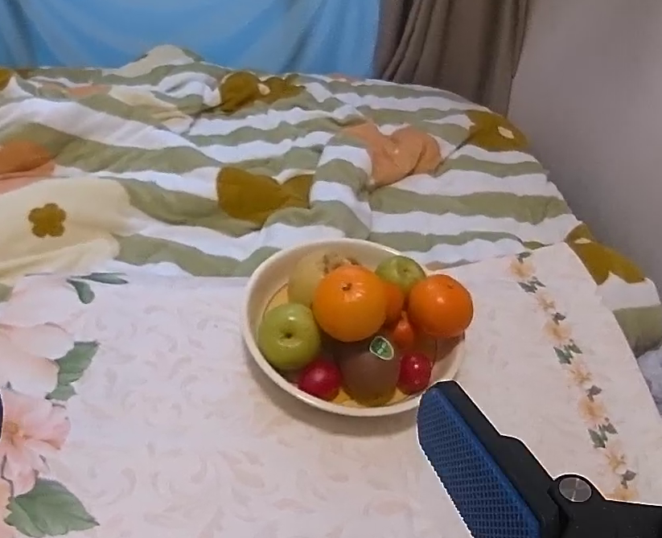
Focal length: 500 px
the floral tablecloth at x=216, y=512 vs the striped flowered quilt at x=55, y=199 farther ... the striped flowered quilt
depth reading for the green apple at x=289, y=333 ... 38 cm
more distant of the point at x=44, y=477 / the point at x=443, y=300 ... the point at x=443, y=300
